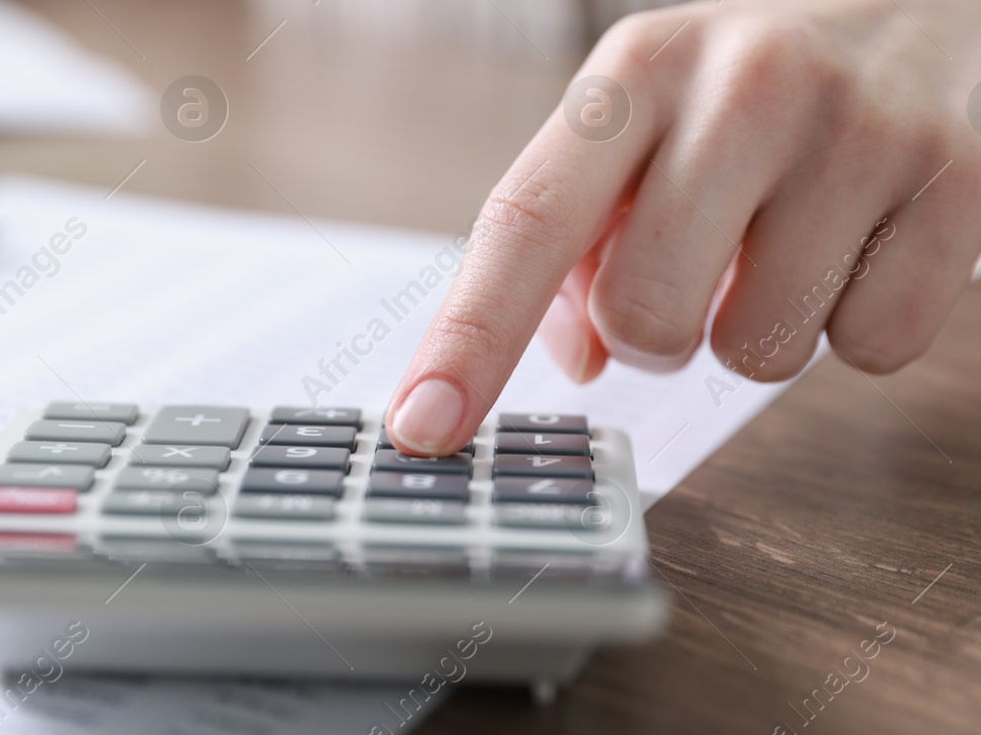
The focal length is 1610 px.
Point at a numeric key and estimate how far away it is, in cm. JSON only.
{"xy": [291, 482], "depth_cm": 24.1}
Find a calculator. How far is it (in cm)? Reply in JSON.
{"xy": [283, 542], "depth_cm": 22.6}
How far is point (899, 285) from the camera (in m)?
0.306
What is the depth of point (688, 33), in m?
0.311
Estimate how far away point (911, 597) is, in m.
0.251
